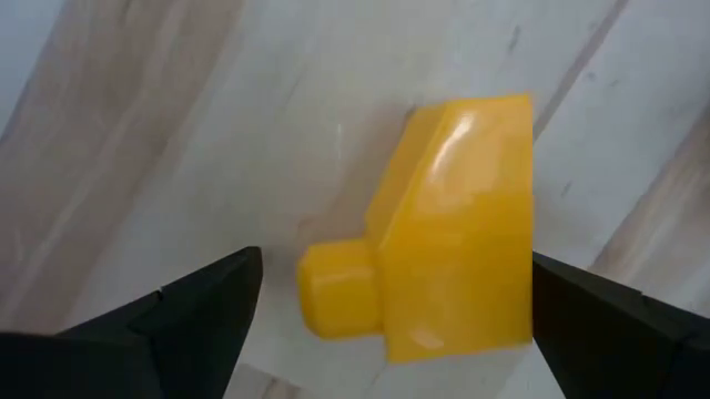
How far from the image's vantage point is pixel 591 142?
0.115 meters

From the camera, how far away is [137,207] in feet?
0.345

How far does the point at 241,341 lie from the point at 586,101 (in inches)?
4.88

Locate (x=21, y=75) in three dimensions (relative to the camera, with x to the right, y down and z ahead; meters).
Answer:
(-0.088, -0.033, 0.095)

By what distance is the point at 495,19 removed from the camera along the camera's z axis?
10.5 centimetres

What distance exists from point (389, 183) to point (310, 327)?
0.044 metres

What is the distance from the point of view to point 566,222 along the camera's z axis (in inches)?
4.72

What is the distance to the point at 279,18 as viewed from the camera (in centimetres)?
9.9

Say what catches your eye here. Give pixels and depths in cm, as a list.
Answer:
- small yellow brick [444,234]: 8.8 cm

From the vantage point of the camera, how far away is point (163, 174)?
10.4 centimetres

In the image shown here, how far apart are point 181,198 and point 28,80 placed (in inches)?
1.93

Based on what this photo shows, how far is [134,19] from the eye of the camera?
0.095m

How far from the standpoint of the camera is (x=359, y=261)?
0.093 m

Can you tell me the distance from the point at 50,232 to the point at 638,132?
0.602 feet

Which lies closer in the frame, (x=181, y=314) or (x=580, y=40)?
(x=181, y=314)

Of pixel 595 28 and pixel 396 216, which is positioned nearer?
pixel 396 216

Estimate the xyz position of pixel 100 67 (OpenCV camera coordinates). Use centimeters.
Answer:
(-6.9, -3.6, 9.7)

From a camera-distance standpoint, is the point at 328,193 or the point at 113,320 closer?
the point at 113,320
